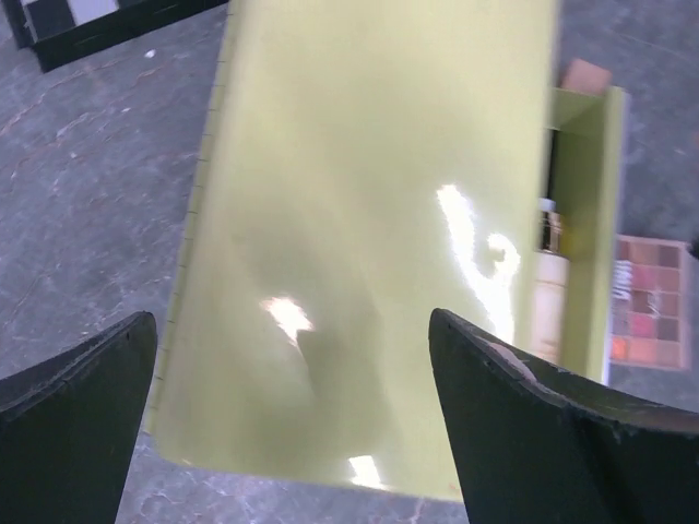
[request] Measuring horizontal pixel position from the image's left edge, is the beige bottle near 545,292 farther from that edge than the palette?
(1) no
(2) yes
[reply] (1)
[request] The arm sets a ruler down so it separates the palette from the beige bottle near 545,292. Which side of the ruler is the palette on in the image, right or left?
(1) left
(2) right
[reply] (2)
